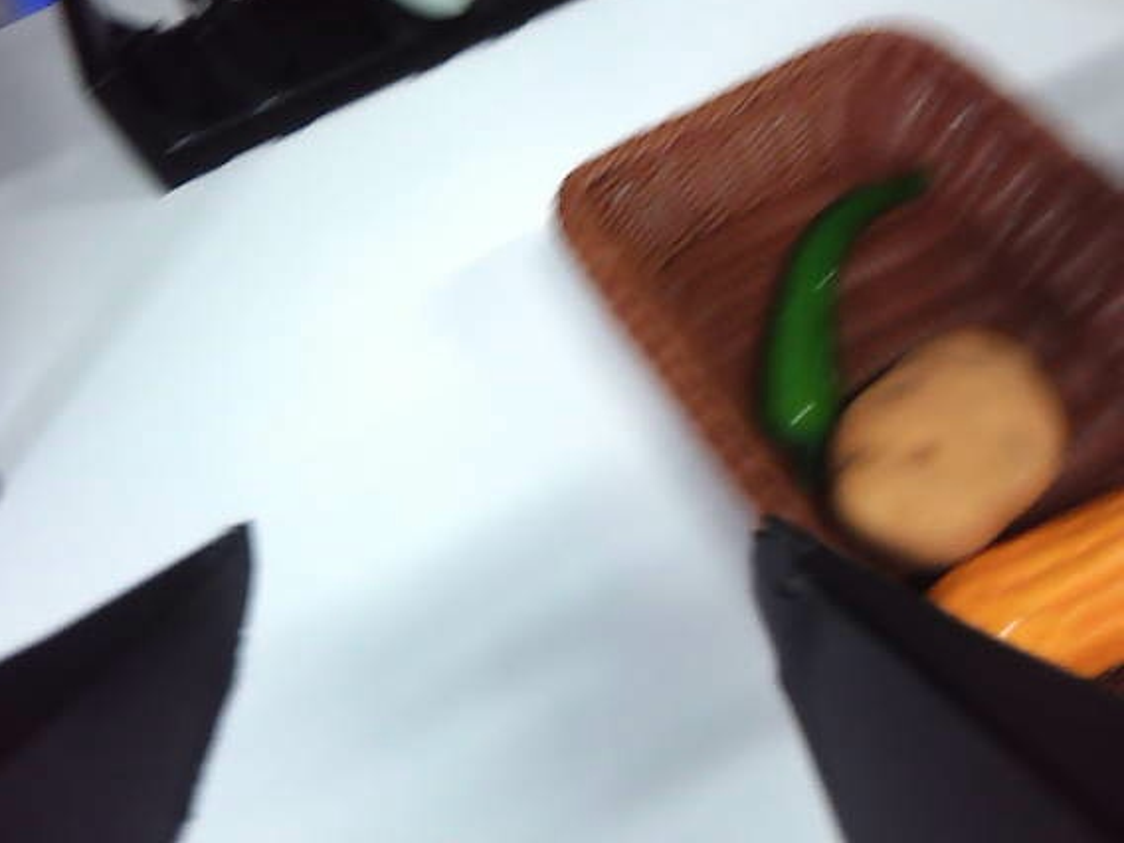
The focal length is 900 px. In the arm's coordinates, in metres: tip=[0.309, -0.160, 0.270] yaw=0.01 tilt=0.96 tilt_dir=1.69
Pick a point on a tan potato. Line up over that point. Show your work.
Tan potato: pixel (946, 450)
Going straight down, the gripper lands at: (612, 807)
Error right in the picture ≈ 0.121 m
Error up in the picture ≈ 0.093 m
Picture right, in the arm's axes = (cos(yaw), sin(yaw)) = (cos(0.01), sin(0.01)) = (1.000, 0.010)
Picture up, in the arm's axes = (-sin(yaw), cos(yaw)) = (-0.010, 1.000)
Move = error right * picture right + error up * picture up = 0.121 * (1.000, 0.010) + 0.093 * (-0.010, 1.000) = (0.120, 0.094) m
New position = tip + move = (0.309, -0.160) + (0.120, 0.094) = (0.429, -0.066) m
Length of the move = sqrt(0.120^2 + 0.094^2) = 0.152 m
Lined up already (within 0.02 m)? 0.152 >= 0.02, so no
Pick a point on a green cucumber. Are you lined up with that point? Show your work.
Green cucumber: pixel (808, 317)
Going straight down, the gripper lands at: (612, 807)
Error right in the picture ≈ 0.096 m
Error up in the picture ≈ 0.173 m
Picture right, in the arm's axes = (cos(yaw), sin(yaw)) = (cos(0.01), sin(0.01)) = (1.000, 0.010)
Picture up, in the arm's axes = (-sin(yaw), cos(yaw)) = (-0.010, 1.000)
Move = error right * picture right + error up * picture up = 0.096 * (1.000, 0.010) + 0.173 * (-0.010, 1.000) = (0.094, 0.174) m
New position = tip + move = (0.309, -0.160) + (0.094, 0.174) = (0.403, 0.014) m
Length of the move = sqrt(0.094^2 + 0.174^2) = 0.198 m
Lined up (within 0.02 m)? 0.198 >= 0.02, so no
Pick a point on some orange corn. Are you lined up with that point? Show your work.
Orange corn: pixel (1045, 594)
Going straight down, the gripper lands at: (612, 807)
Error right in the picture ≈ 0.141 m
Error up in the picture ≈ 0.047 m
Picture right, in the arm's axes = (cos(yaw), sin(yaw)) = (cos(0.01), sin(0.01)) = (1.000, 0.010)
Picture up, in the arm's axes = (-sin(yaw), cos(yaw)) = (-0.010, 1.000)
Move = error right * picture right + error up * picture up = 0.141 * (1.000, 0.010) + 0.047 * (-0.010, 1.000) = (0.141, 0.048) m
New position = tip + move = (0.309, -0.160) + (0.141, 0.048) = (0.450, -0.112) m
Length of the move = sqrt(0.141^2 + 0.048^2) = 0.149 m
Lined up (within 0.02 m)? 0.149 >= 0.02, so no
